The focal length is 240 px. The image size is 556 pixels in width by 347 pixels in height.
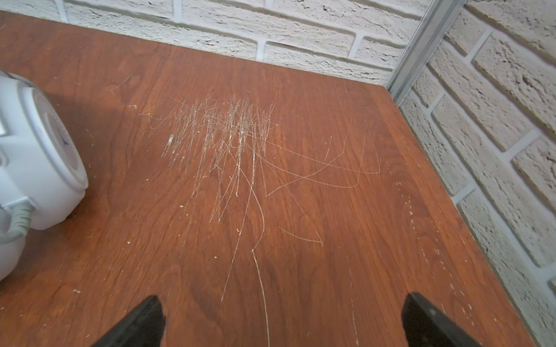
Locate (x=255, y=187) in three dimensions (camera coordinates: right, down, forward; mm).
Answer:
(-24, 13, 256)

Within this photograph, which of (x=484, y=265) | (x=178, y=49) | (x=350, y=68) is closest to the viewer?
(x=484, y=265)

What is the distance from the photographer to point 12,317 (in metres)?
0.156

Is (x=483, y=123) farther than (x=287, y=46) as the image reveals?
No

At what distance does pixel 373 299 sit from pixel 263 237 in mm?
108

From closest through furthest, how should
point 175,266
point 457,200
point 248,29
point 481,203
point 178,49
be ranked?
point 175,266, point 481,203, point 457,200, point 178,49, point 248,29

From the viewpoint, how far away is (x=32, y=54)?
0.306 meters

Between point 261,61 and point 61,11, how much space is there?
12.59 inches

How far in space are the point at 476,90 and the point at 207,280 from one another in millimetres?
421

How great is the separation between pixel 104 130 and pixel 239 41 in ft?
0.895

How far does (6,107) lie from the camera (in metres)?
0.139

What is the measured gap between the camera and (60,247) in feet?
0.606

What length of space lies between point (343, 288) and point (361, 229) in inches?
2.51

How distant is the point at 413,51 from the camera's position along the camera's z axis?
1.426 feet

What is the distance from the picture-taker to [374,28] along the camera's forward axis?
42.8 centimetres

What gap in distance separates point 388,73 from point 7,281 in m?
0.581

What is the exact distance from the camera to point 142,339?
79 millimetres

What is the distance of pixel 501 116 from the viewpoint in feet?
1.011

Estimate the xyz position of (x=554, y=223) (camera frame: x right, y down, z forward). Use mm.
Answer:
(290, 49, 250)

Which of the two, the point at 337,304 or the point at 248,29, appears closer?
the point at 337,304

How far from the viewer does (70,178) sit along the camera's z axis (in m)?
0.164

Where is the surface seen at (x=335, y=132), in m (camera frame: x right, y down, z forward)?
(0.082, -0.054, 0.344)

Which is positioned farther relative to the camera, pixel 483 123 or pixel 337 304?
pixel 483 123
